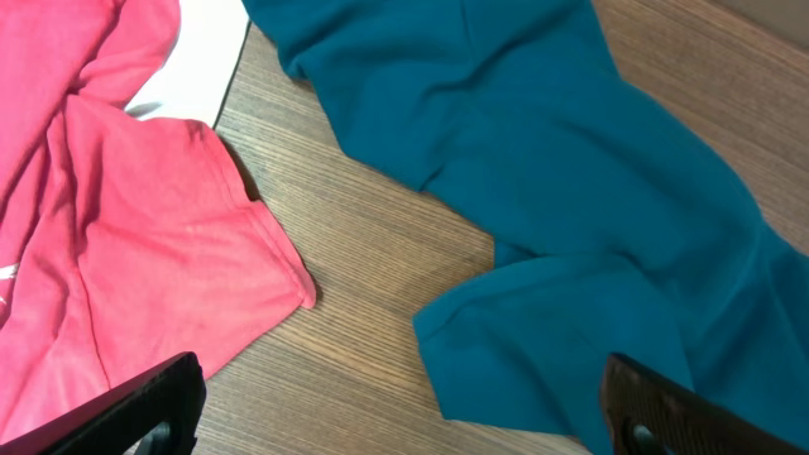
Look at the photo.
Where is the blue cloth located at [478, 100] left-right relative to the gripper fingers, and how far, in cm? Close to 5.4 centimetres to the right.
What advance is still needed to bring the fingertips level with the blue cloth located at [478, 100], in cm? 23.7 centimetres.
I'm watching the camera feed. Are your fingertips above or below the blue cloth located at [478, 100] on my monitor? In the photo, the fingertips are below the blue cloth located at [478, 100].
